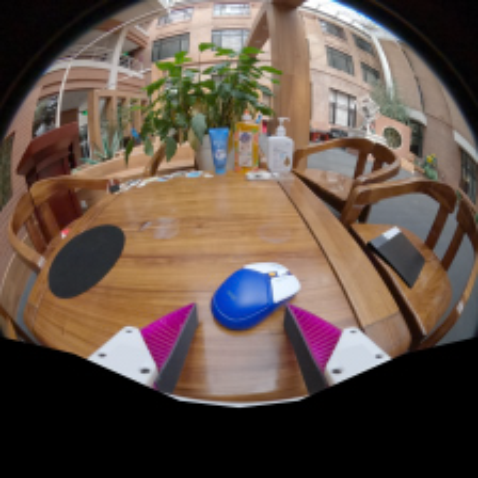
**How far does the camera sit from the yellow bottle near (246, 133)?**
520 mm.

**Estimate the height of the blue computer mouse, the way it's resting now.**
36 mm.

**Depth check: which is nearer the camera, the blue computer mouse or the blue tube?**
The blue computer mouse.

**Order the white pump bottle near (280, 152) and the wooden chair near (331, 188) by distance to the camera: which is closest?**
The white pump bottle.

